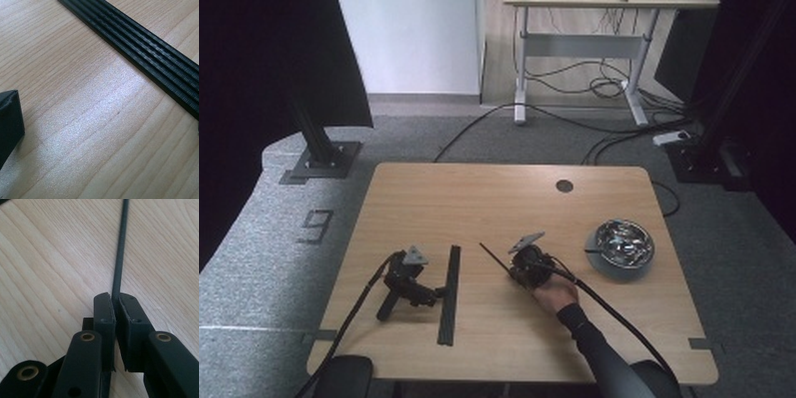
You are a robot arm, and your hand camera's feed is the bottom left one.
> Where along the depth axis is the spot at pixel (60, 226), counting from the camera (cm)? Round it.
About 13 cm.
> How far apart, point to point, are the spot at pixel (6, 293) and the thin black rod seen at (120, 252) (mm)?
82 mm
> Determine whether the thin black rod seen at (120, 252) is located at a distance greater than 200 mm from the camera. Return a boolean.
false
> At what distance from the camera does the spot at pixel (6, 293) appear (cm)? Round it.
The camera is 12 cm from the spot at pixel (6, 293).
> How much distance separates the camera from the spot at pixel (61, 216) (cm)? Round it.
The camera is 14 cm from the spot at pixel (61, 216).
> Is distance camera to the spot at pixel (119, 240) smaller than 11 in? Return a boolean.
true
